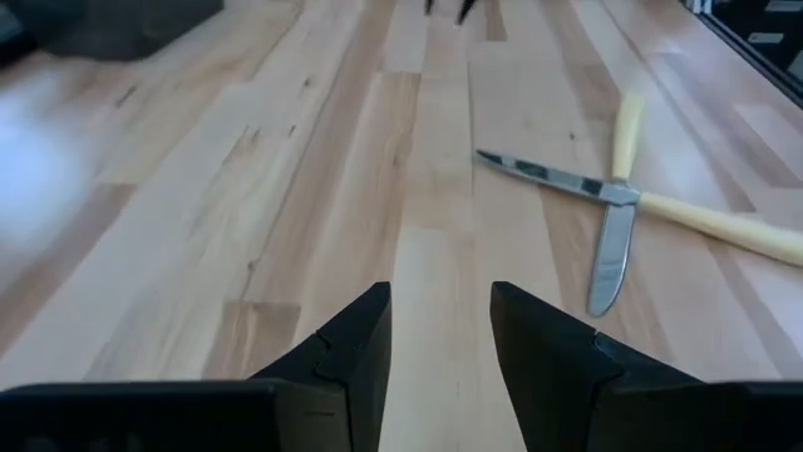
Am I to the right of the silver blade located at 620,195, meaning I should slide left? No
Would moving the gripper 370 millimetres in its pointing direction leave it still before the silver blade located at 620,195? No
